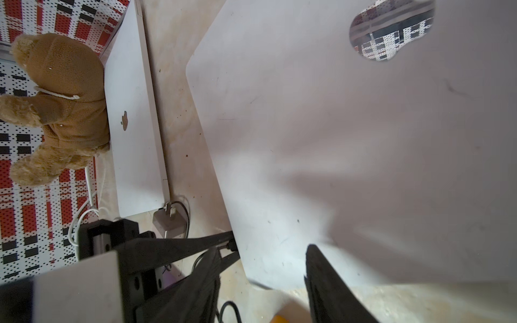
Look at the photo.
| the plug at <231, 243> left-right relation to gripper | Left. |
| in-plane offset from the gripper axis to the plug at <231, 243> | Left: 2.8 centimetres, down: 5.4 centimetres. |
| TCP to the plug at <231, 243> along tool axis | 5.6 centimetres. |
